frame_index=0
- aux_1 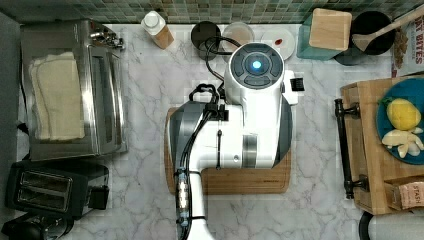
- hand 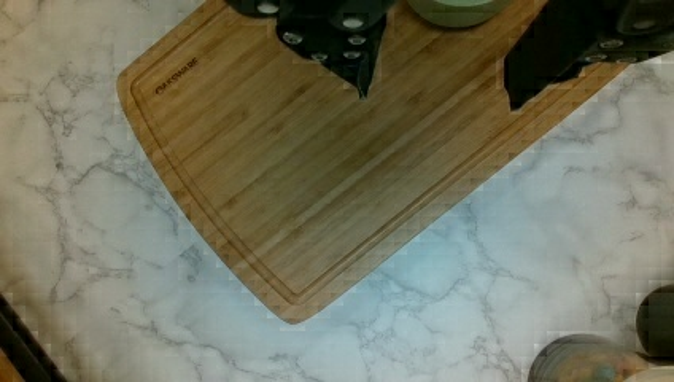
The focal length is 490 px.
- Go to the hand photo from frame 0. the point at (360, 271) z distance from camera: 429 millimeters
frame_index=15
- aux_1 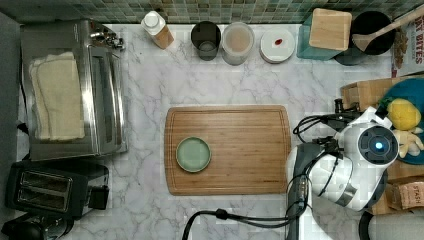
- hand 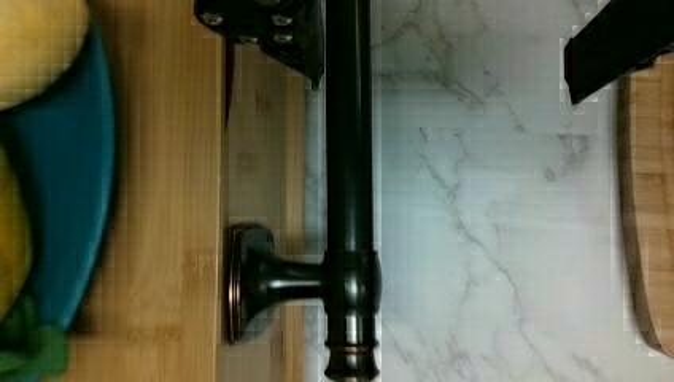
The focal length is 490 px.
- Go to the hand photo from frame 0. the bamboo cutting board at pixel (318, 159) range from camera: 443 millimeters
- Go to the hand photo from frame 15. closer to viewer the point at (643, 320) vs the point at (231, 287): The point at (231, 287)
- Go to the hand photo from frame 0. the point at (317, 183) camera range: 440 millimeters
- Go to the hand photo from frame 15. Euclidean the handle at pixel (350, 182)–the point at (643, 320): 182 millimeters
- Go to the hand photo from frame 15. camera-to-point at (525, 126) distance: 295 millimeters
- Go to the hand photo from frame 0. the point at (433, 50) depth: 442 millimeters
